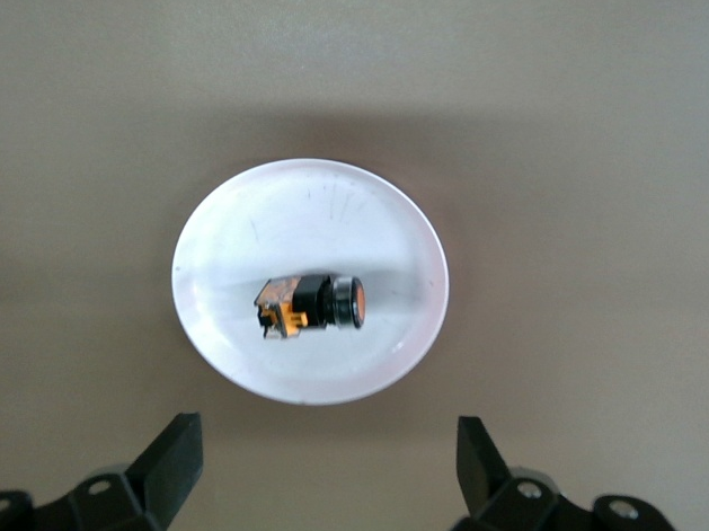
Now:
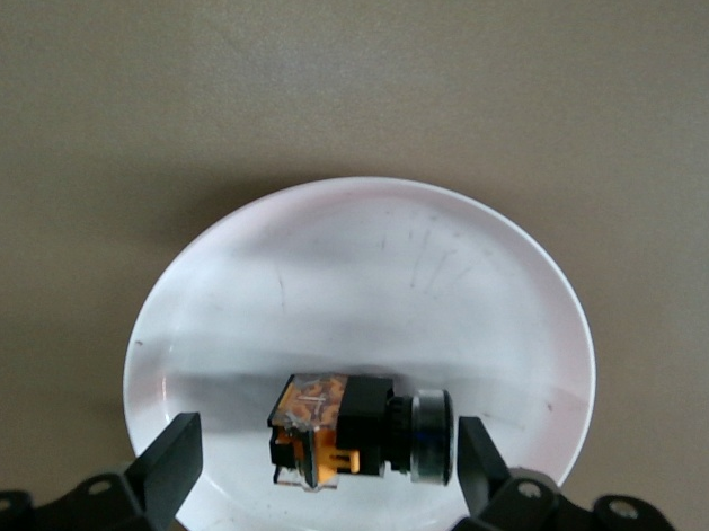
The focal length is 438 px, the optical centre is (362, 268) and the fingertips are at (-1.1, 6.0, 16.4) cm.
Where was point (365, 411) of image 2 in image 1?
[308, 292]
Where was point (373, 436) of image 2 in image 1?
[313, 304]
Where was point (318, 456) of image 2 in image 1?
[284, 319]
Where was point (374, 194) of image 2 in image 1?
[298, 167]
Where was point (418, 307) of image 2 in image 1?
[337, 230]
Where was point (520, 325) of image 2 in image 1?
[402, 234]
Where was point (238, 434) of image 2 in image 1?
[244, 318]
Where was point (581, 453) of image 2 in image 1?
[446, 312]
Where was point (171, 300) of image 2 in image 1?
[191, 243]
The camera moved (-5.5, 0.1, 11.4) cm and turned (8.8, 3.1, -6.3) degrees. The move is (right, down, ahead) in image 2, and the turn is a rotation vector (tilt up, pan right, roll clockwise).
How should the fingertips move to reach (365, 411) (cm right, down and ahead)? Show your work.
Same point in image 1: (308, 292)
Lens distortion: small
Corrected for the turn = (308, 292) rotated by (-8.8, -3.1, 6.3) degrees = (276, 353)
Parallax in x = 276 - 365 = -89 px
Pixels from centre = 276 - 362 = -86 px
Depth = (focal length * move right - pixels from centre * move ahead) / parallax = (438 * (-5.5) - (-86) * 11.4) / (-89) = (-2409 - (-980.4)) / (-89) = -1428.6 / (-89) = 16.1 cm
Right of the camera = (x - centre x) * depth / focal length = (365 - 362) * 16.1 / 438 = 0.1 cm
Down from the camera = (y - centre y) * depth / focal length = (411 - 268) * 16.1 / 438 = 5.3 cm
From the fingertips = (right, down, depth) - fingertips = (0.1, 5.3, 16.1) - (-1.1, 6.0, 16.4) = (1.2, -0.7, -0.3) cm
If I closed now, would that point be between the fingertips? yes
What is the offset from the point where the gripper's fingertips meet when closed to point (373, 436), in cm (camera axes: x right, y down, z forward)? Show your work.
Same point in image 1: (313, 304)
Lens distortion: small
Corrected for the turn = (313, 304) rotated by (-8.8, -3.1, 6.3) degrees = (280, 366)
Parallax in x = 280 - 373 = -93 px
Pixels from centre = 280 - 362 = -82 px
Depth = (focal length * move right - pixels from centre * move ahead) / parallax = (438 * (-5.5) - (-82) * 11.4) / (-93) = (-2409 - (-934.8)) / (-93) = -1474.2 / (-93) = 15.9 cm
Right of the camera = (x - centre x) * depth / focal length = (373 - 362) * 15.9 / 438 = 0.4 cm
Down from the camera = (y - centre y) * depth / focal length = (436 - 268) * 15.9 / 438 = 6.1 cm
From the fingertips = (right, down, depth) - fingertips = (0.4, 6.1, 15.9) - (-1.1, 6.0, 16.4) = (1.5, 0.1, -0.5) cm
If I closed now, would that point be between the fingertips? yes
